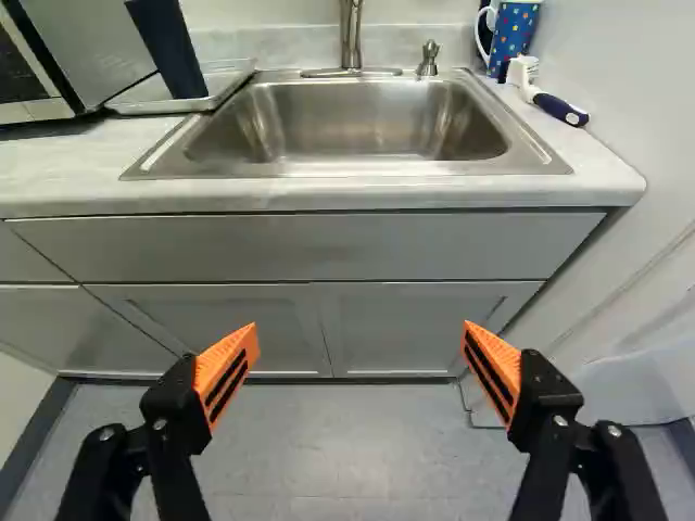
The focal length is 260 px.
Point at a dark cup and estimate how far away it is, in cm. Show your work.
Position in the image: (168, 49)
Opposite edges: (151, 54), (190, 41)
Size in pixels = √((190 - 151)² + (54 - 41)²) = 41 px
Physical size ≈ 6.8 cm
Distance = focal length × physical size / size in pixels = 260 × 6.8 / 41 = 43.1 cm
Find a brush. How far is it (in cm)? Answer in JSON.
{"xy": [559, 106], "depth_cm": 42.6}
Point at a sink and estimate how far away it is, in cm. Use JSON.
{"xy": [358, 122], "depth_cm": 64.1}
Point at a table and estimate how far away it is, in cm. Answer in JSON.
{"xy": [76, 163], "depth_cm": 37.4}
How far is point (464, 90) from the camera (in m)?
0.549
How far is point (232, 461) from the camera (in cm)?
72.9
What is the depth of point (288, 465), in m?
0.727
